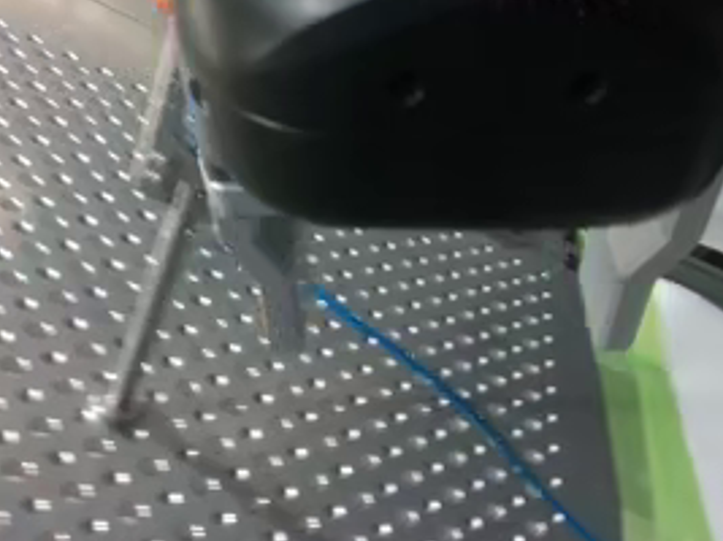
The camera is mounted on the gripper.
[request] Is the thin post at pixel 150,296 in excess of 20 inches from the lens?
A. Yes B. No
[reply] B
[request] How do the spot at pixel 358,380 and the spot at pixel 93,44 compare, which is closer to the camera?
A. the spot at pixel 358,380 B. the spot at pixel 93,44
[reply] A
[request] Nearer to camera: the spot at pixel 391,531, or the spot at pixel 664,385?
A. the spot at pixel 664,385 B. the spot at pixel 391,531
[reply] B
